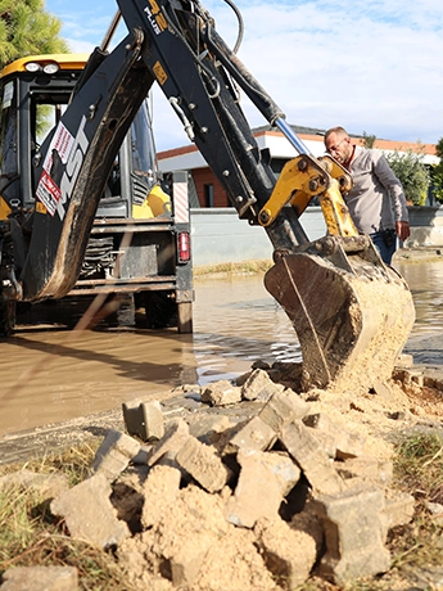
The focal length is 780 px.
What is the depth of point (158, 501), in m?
2.619
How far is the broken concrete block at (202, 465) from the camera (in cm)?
271.5
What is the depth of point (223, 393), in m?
4.473
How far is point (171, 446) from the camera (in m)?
2.924
